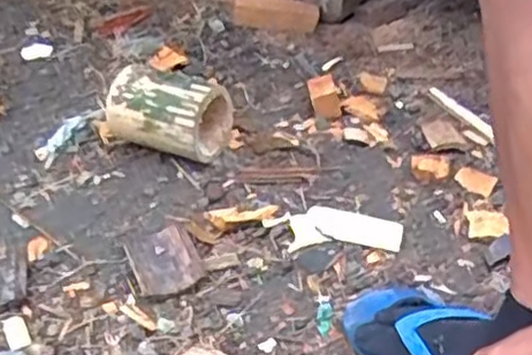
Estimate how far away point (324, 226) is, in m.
0.874
